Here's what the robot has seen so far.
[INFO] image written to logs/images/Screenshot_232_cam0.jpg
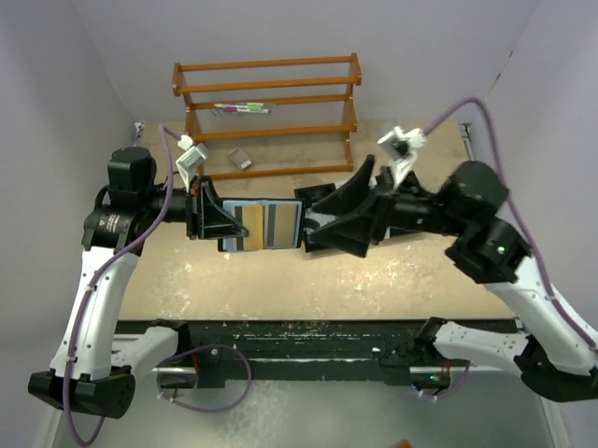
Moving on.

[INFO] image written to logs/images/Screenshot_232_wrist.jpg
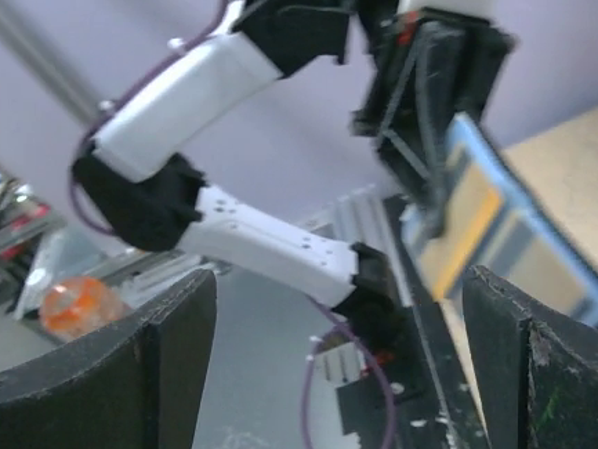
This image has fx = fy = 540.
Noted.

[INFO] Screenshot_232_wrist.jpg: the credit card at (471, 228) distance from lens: 29.1 centimeters
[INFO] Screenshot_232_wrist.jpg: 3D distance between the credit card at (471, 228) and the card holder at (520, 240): 3.5 centimeters
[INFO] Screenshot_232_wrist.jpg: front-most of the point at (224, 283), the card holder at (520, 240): the card holder at (520, 240)
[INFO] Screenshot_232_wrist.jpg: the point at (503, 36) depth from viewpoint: 30.4 centimeters
